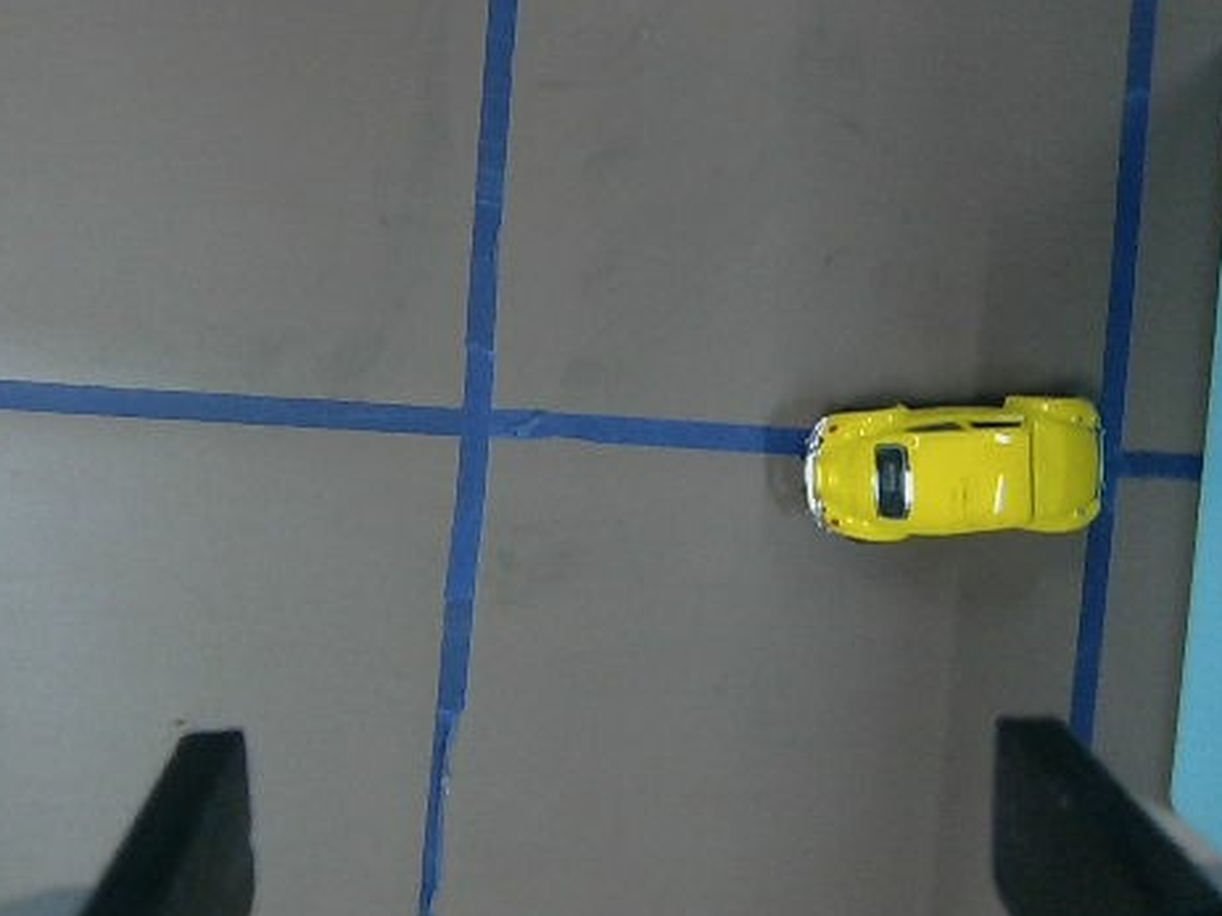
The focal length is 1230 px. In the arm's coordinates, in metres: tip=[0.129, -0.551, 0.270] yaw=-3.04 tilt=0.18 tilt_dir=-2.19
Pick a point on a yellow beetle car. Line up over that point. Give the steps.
Yellow beetle car: pixel (896, 473)
Where the gripper would land: (467, 493)
Error right in the image: about 0.144 m
Error up in the image: about 0.006 m
Image right, in the arm's axes = (cos(yaw), sin(yaw)) = (cos(-3.04), sin(-3.04)) = (-0.995, -0.101)
Image up, in the arm's axes = (-sin(yaw), cos(yaw)) = (0.101, -0.995)
Move = error right * image right + error up * image up = 0.144 * (-0.995, -0.101) + 0.006 * (0.101, -0.995) = (-0.143, -0.021) m
Goal = tip + move = (0.129, -0.551) + (-0.143, -0.021) = (-0.014, -0.572) m
Distance to move = sqrt((-0.143)^2 + (-0.021)^2) = 0.145 m
Lined up before the move (within 0.02 m)? 0.145 >= 0.02, so no
